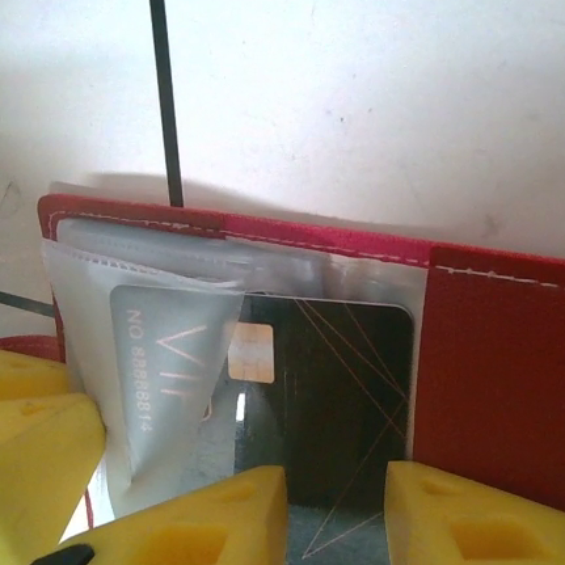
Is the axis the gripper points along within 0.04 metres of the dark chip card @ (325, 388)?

yep

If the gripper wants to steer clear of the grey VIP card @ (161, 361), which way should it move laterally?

right

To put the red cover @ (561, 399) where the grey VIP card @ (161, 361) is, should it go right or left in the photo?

left

